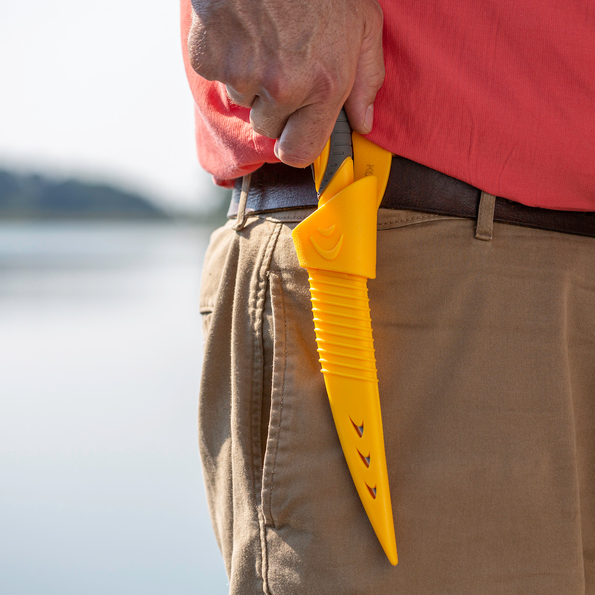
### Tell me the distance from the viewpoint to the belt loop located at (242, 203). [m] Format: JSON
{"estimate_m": 0.576}

